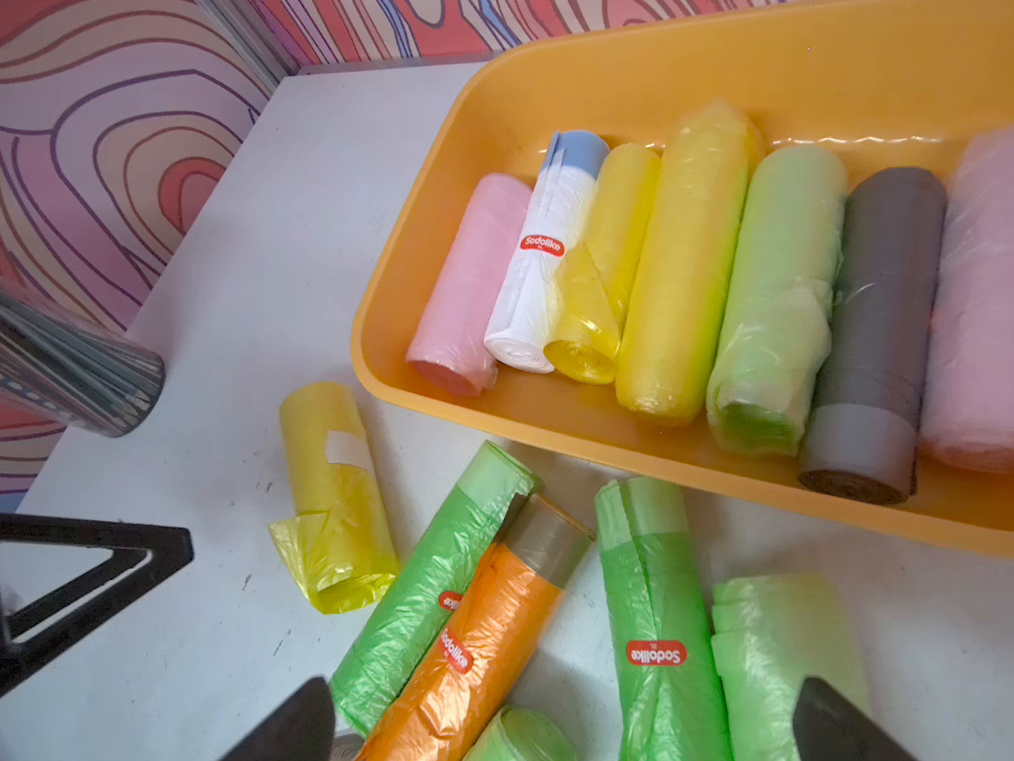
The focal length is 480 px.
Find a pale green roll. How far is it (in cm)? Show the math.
Position in the image: (774, 336)
Edges: (751, 454), (814, 145)
Apparent size = sqrt((814 - 751)^2 + (454 - 145)^2) = 315 px
Actual size: about 15.3 cm
Distance from the camera = focal length * actual size / apparent size = 480 * 15.3 / 315 = 23.3 cm
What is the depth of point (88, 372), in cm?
40.7
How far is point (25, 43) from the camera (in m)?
0.44
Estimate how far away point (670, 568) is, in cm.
21.5
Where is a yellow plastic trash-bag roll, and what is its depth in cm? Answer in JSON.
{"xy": [334, 543], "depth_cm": 27.1}
